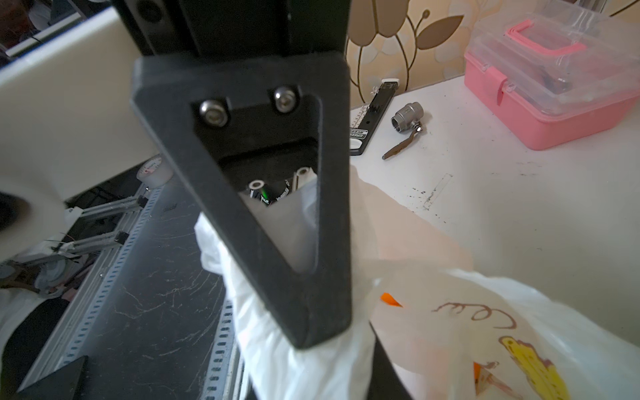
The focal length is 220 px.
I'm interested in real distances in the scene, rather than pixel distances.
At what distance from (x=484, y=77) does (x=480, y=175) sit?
203mm

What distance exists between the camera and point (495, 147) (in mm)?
422

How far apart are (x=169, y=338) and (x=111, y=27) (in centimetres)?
50.6

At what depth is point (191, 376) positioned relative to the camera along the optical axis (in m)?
0.365

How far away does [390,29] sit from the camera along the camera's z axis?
0.558 metres

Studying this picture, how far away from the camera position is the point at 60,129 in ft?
0.248

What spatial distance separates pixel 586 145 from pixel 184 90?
567 millimetres

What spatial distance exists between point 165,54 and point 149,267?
627 millimetres

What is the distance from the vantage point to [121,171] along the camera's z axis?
9.7 cm

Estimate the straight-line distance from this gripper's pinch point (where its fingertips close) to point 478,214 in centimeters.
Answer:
36.7

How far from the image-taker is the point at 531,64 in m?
0.363

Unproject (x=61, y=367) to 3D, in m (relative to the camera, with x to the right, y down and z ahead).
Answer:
(-0.528, 0.319, 0.449)

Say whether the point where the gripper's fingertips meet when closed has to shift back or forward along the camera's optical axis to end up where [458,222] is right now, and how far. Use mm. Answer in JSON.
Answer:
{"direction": "forward", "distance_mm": 273}

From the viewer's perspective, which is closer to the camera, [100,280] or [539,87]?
[539,87]

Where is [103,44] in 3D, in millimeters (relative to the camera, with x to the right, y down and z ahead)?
(-71, -45, 71)

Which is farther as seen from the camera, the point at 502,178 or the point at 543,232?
the point at 502,178

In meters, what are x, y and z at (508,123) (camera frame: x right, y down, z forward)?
(0.351, -0.129, 0.431)

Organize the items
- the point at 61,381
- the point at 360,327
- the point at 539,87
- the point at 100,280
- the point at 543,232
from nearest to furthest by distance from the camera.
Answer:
1. the point at 360,327
2. the point at 543,232
3. the point at 539,87
4. the point at 61,381
5. the point at 100,280

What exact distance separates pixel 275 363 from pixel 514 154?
1.657 feet

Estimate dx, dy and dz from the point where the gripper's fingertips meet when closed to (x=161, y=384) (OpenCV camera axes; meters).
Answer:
(-0.275, 0.243, 0.279)

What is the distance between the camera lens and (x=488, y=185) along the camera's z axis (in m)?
0.385

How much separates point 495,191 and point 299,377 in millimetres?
437

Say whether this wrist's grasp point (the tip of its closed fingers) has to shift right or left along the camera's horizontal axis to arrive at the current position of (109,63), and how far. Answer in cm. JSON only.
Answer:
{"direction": "left", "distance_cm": 7.2}

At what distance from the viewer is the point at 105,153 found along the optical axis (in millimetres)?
89

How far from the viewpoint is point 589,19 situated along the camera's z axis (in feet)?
1.213

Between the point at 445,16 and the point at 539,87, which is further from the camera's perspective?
the point at 445,16

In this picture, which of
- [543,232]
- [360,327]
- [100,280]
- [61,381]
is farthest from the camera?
[100,280]
